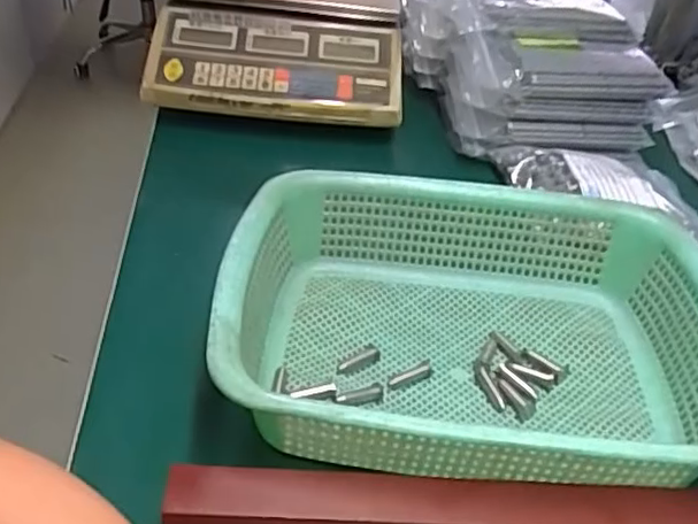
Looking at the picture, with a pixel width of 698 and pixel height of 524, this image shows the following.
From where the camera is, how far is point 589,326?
0.482 m

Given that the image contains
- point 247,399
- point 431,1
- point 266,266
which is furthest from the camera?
point 431,1

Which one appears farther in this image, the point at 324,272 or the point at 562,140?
the point at 562,140

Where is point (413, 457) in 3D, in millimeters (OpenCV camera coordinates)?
(33, 100, 351)

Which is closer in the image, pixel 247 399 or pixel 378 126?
pixel 247 399

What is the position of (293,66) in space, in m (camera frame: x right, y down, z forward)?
(-0.055, -0.194, 0.666)

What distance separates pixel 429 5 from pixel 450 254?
35.2 centimetres

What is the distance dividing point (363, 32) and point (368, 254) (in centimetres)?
30.2

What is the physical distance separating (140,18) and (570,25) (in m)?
1.946

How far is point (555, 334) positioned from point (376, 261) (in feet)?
0.452

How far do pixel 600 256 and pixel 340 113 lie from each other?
0.966 ft

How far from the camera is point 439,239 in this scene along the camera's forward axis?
50.1 centimetres

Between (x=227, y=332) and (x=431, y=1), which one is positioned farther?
(x=431, y=1)

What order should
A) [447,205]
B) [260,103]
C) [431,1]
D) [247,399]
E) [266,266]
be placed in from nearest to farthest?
[247,399] → [266,266] → [447,205] → [260,103] → [431,1]

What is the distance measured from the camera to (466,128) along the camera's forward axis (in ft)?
2.173

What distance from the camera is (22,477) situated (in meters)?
0.303

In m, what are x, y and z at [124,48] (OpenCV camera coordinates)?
(-0.767, -0.730, 2.292)

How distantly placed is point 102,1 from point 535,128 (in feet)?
6.050

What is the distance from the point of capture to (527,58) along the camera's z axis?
65.2 centimetres

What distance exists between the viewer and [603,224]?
0.482 metres

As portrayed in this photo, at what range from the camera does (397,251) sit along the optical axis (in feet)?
1.664

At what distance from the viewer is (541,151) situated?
2.113 feet

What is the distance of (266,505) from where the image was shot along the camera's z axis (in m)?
0.320
